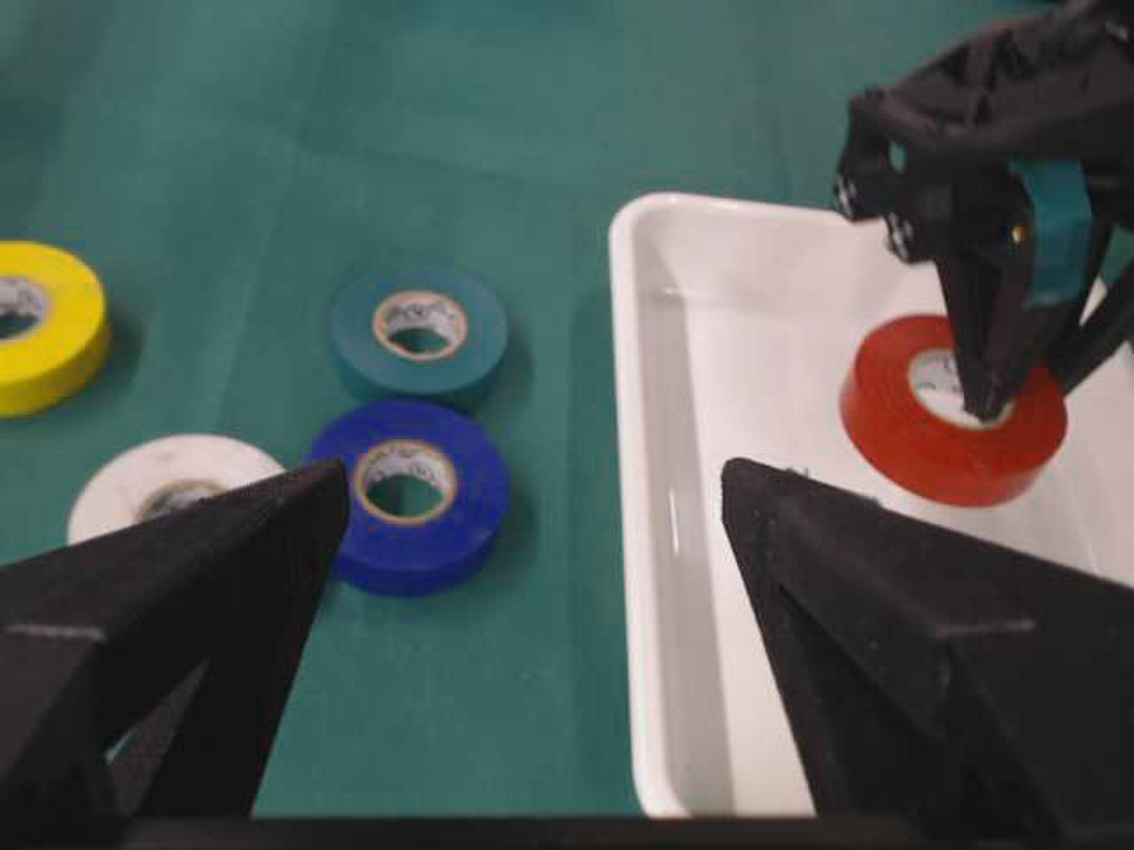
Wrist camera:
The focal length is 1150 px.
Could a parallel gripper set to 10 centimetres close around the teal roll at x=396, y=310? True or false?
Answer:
True.
